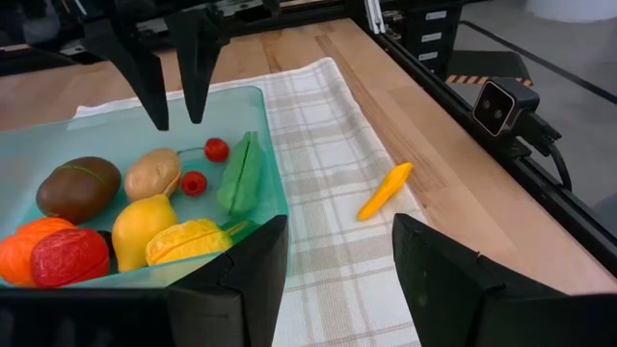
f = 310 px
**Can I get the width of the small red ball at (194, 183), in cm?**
2.3

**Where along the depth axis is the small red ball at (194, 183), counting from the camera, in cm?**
28.6

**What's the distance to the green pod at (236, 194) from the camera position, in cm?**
25.2

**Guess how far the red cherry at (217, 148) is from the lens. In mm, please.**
312

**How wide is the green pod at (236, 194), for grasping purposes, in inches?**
1.2

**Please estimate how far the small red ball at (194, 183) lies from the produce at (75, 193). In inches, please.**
3.6

